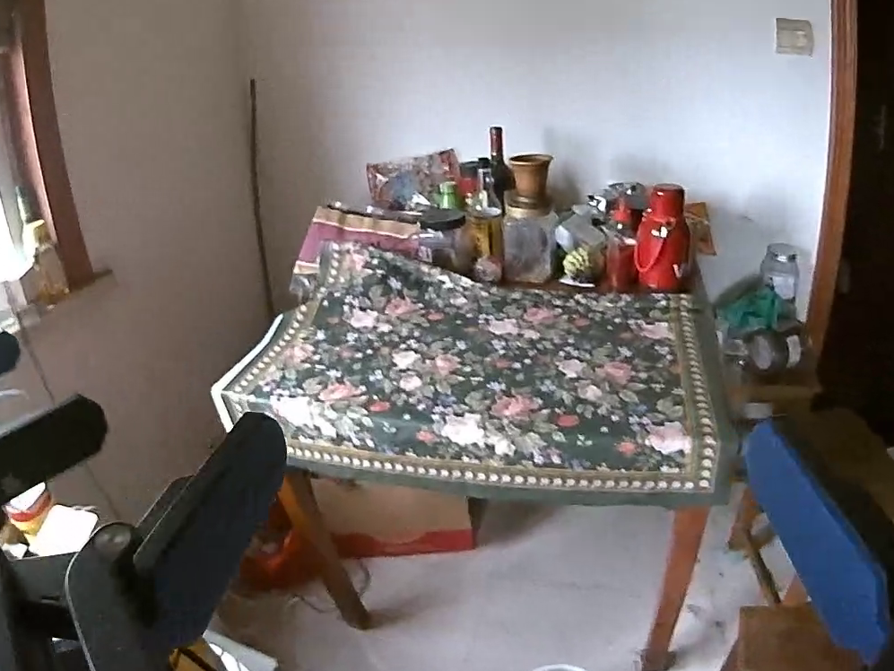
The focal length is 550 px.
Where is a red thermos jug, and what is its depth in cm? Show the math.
Pixel: (664, 242)
Edges: (659, 291), (670, 185)
Size in the image = √((670 − 659)² + (291 − 185)²) = 107 px
True size ≈ 19.3 cm
Distance from the camera = focal length × true size ÷ size in the image = 550 × 19.3 ÷ 107 = 99.2 cm
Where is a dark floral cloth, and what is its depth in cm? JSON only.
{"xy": [411, 371], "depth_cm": 81.3}
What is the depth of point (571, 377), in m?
0.777
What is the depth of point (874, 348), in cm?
205.0
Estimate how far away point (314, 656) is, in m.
0.973
